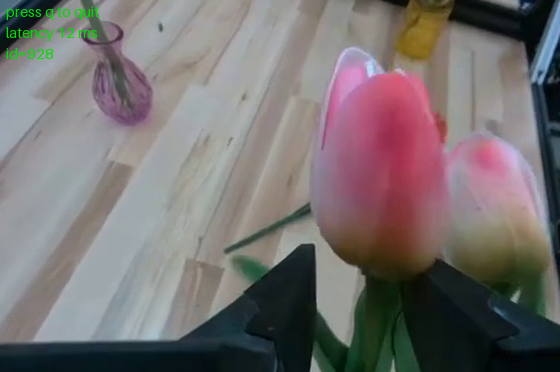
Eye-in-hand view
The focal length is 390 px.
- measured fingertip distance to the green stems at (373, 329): 19mm.
